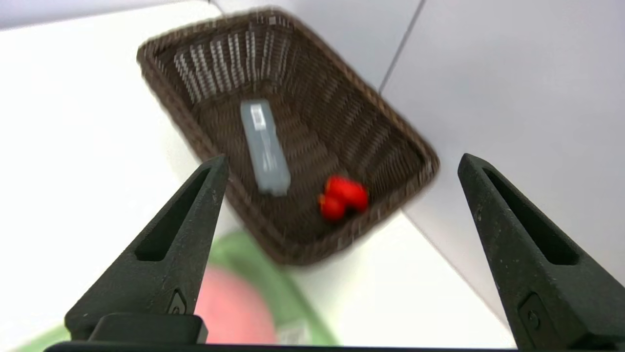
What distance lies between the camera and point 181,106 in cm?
29.1

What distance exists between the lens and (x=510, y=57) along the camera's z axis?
234 mm

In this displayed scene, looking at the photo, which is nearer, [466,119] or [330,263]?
[466,119]

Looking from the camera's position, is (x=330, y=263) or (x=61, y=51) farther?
(x=61, y=51)

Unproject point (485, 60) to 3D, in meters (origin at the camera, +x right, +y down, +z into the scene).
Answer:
(0.135, -0.093, 0.249)

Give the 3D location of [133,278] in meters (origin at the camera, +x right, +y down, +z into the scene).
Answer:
(-0.040, 0.022, 0.069)

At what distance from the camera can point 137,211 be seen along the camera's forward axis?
329mm

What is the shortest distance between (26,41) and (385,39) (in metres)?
0.477

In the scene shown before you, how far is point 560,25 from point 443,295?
0.272 m

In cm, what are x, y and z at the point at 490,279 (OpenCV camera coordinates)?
(18.8, 10.9, 33.6)

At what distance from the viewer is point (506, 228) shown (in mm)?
88

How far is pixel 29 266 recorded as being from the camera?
0.920ft

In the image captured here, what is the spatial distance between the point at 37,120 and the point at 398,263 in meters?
0.447

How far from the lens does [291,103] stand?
0.443m

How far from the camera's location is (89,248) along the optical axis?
29.9 centimetres

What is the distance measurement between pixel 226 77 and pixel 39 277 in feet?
0.943

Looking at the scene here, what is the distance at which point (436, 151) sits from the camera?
0.323 meters

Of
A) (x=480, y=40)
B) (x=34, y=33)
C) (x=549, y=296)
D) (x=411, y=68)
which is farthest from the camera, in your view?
(x=34, y=33)

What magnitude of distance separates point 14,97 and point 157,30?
213 mm

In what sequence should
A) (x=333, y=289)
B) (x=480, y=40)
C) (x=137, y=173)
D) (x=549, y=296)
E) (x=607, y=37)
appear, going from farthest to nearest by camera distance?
(x=137, y=173) > (x=333, y=289) > (x=480, y=40) > (x=607, y=37) > (x=549, y=296)

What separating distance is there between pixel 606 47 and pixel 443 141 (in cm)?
13.8

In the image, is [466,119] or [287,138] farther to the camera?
[287,138]

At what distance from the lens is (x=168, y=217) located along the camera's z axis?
0.088m
